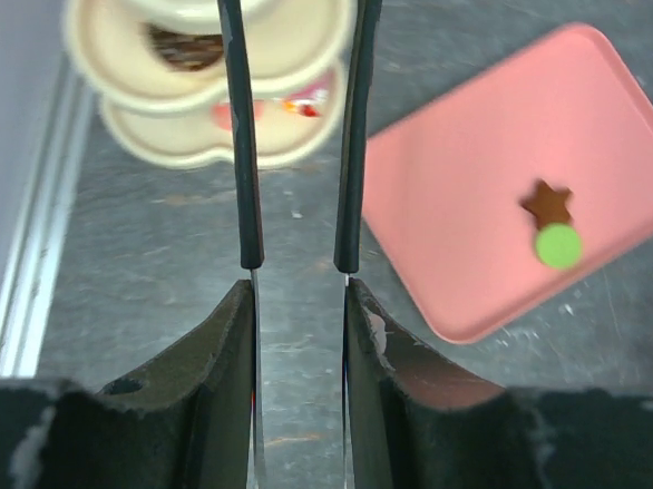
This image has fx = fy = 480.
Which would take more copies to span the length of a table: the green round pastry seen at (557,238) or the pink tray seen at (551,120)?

the green round pastry

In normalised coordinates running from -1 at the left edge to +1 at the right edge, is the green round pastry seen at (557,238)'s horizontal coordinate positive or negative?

positive

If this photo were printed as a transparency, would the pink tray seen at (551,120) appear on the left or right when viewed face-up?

right

